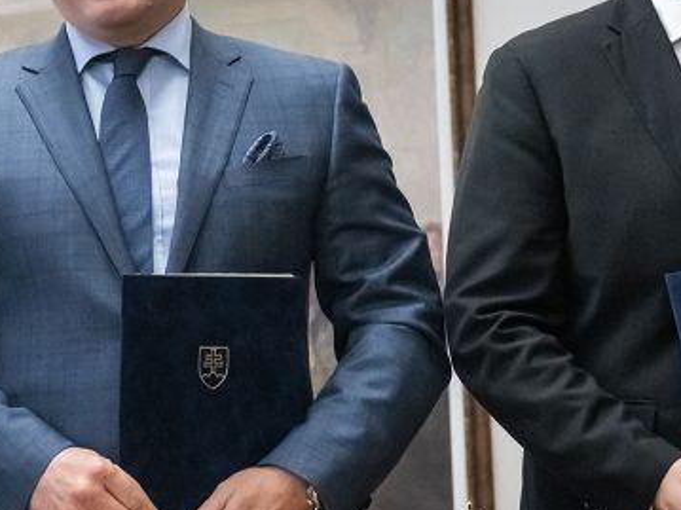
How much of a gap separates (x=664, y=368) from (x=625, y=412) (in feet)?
0.28

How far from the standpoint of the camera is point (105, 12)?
2273mm

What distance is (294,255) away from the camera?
227 cm

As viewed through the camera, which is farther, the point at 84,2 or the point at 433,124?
the point at 433,124

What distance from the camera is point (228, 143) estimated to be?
7.38ft

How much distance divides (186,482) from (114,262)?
0.91 ft

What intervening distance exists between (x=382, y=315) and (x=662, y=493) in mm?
383

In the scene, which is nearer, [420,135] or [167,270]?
[167,270]

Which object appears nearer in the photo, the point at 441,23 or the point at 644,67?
the point at 644,67

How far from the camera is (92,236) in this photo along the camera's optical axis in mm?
2179

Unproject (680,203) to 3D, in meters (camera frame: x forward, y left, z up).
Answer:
(2.30, -0.40, 0.06)

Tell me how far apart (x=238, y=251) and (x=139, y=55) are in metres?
0.29

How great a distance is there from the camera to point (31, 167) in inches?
87.2

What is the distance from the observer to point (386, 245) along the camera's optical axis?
2304mm

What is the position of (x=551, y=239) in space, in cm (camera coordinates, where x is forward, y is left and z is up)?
(234, -26, 2)

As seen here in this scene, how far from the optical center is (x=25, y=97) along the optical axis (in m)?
2.27

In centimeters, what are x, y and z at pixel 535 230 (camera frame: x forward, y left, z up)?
(232, -24, 3)

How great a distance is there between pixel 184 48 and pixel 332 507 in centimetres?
61

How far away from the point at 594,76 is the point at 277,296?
0.57 meters

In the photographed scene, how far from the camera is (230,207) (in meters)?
2.21

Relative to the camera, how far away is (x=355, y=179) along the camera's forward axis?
91.1 inches
